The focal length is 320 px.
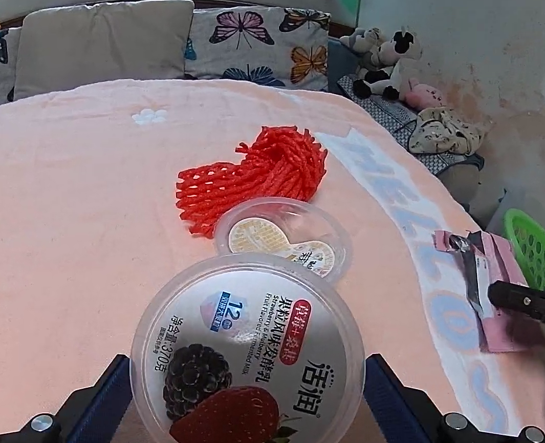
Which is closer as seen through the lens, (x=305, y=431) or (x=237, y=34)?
(x=305, y=431)

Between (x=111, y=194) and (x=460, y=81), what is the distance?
1.316 metres

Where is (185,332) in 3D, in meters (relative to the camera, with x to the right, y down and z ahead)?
(-0.031, 0.039, 0.105)

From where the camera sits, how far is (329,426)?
93 mm

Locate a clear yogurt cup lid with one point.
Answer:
(247,370)

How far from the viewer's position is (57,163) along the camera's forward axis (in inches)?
8.97

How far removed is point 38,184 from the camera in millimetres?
202

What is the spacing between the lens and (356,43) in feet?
3.983

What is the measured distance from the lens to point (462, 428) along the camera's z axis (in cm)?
5.9

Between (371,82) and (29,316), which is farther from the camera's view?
(371,82)

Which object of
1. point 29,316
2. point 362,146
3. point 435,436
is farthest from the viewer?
point 362,146

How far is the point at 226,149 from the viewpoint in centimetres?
28.7

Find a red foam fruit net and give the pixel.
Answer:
[252,176]

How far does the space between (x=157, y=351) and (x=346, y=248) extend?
0.106 meters

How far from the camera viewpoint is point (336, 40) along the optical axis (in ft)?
4.033

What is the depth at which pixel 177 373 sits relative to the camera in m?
0.098

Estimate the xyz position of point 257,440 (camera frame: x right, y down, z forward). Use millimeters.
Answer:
(-4, 74, 89)

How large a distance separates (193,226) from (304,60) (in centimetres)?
109.6

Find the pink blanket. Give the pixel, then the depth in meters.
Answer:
(17,258), 0.148 meters

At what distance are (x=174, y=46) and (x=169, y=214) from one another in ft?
3.058
